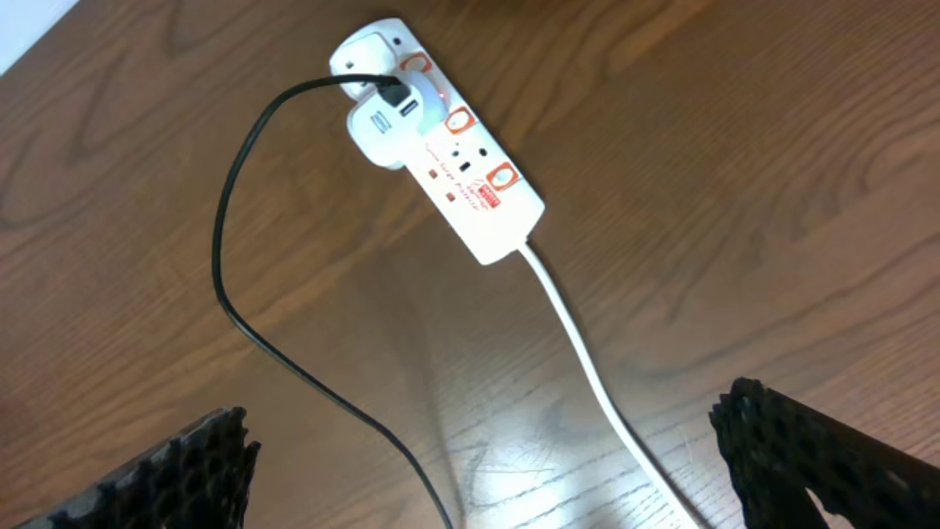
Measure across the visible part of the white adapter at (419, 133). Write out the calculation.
Actual size ≈ 20.4 cm
Edge pixels: (346, 39), (511, 251)
Size in pixels = √((511 − 346)² + (251 − 39)²) = 269 px
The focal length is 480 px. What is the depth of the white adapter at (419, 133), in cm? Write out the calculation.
Distance = focal length × actual size ÷ size in pixels = 480 × 20.4 ÷ 269 = 36.4 cm
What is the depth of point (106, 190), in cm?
42.8
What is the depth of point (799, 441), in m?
0.07
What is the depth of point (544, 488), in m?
0.38
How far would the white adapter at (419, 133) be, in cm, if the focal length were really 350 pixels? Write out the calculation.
Distance = focal length × actual size ÷ size in pixels = 350 × 20.4 ÷ 269 = 26.5 cm
